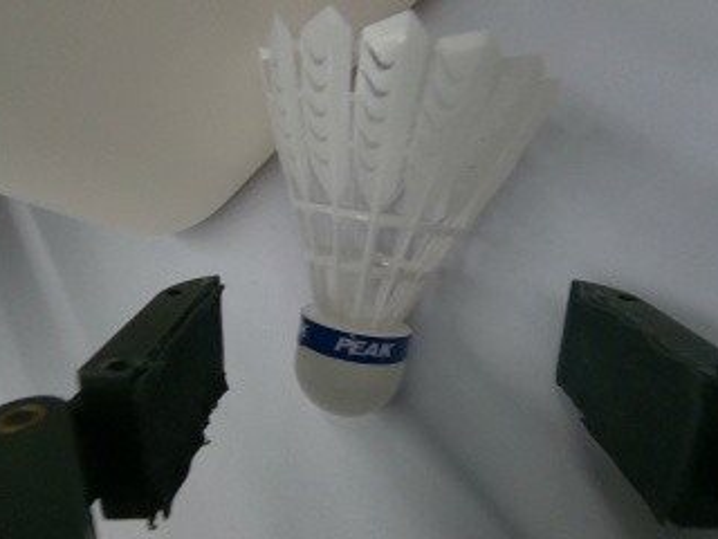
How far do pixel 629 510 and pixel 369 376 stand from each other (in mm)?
58

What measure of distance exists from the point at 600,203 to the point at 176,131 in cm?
10.1

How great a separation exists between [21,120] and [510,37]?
119 mm

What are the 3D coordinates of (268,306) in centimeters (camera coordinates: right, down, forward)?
(-2.7, 1.1, 14.4)

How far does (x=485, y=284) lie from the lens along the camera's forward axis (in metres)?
0.12

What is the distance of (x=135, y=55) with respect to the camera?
0.10 meters

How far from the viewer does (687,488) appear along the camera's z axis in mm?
66

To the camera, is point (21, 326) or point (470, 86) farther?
point (21, 326)

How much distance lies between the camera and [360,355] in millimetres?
107

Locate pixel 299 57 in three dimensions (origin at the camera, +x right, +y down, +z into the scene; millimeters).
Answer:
(-10, -35, 80)

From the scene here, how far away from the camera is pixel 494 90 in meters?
0.08

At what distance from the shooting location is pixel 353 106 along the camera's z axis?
0.261 ft

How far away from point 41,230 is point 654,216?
0.712ft

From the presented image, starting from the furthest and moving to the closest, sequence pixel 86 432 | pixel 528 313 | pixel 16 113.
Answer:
1. pixel 528 313
2. pixel 16 113
3. pixel 86 432

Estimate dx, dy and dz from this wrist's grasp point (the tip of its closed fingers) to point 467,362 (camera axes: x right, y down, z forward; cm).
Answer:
(2.1, 1.6, 0.5)

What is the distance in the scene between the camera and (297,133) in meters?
0.09

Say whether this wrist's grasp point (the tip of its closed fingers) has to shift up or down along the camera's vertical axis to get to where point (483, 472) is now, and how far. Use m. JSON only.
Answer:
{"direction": "down", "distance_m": 0.039}

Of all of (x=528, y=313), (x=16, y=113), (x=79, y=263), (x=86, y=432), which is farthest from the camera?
(x=79, y=263)

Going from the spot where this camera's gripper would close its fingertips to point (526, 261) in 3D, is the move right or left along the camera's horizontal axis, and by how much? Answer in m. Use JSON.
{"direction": "right", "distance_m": 0.035}

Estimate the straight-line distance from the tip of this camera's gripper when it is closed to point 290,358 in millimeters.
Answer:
39

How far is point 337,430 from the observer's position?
127 mm

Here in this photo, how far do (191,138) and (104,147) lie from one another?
21mm

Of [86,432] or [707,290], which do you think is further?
[707,290]

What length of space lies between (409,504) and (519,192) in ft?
0.26

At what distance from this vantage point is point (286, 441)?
13.2cm

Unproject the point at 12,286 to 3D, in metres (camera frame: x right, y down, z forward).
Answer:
(-0.145, 0.007, 0.198)

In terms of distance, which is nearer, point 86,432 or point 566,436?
point 86,432
